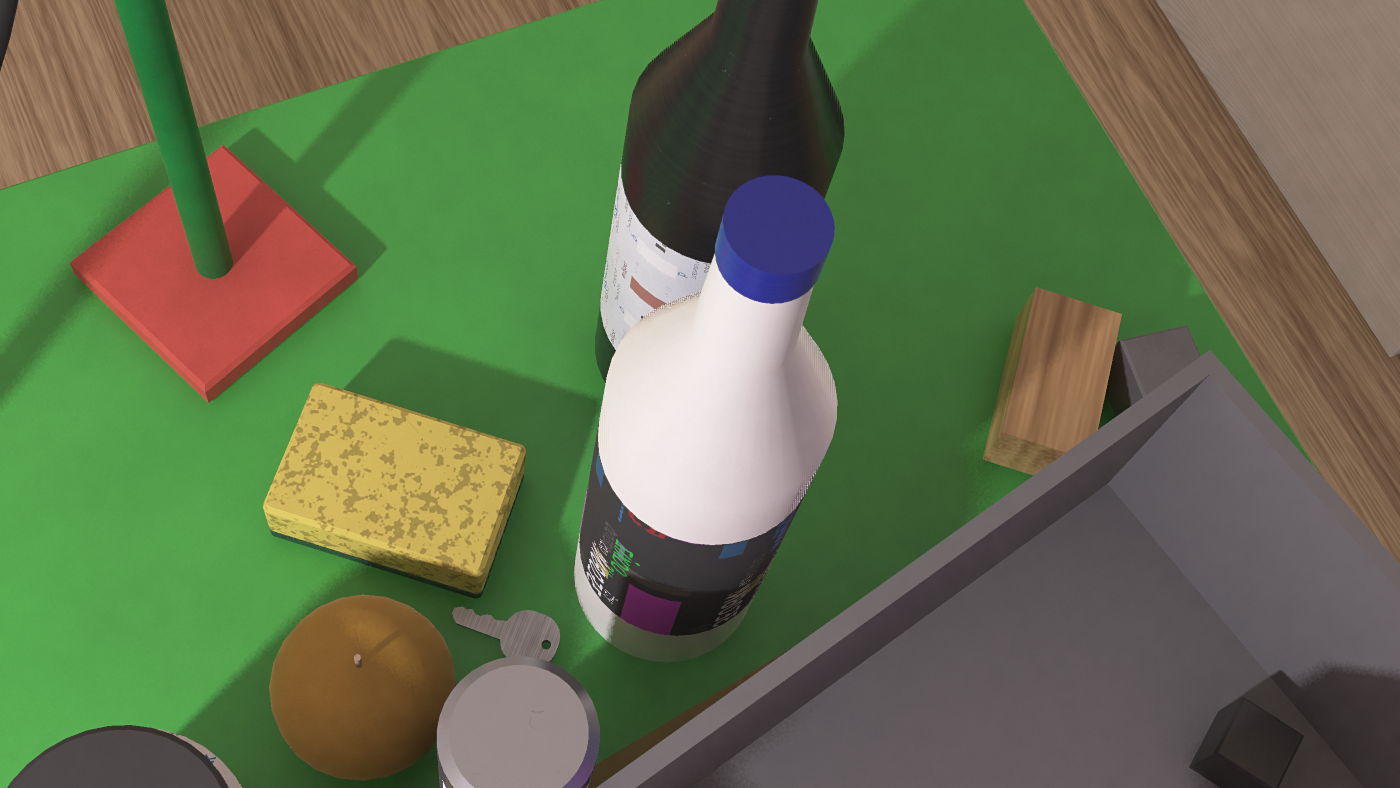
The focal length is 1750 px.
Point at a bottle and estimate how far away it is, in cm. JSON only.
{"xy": [710, 435], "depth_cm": 53.1}
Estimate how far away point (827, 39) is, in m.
0.857
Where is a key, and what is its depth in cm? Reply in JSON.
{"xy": [515, 632], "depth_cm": 71.5}
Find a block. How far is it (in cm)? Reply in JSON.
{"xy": [1051, 381], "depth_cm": 75.7}
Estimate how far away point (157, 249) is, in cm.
75.2
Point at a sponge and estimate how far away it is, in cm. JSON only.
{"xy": [395, 490], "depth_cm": 70.3}
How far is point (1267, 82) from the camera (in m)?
1.745
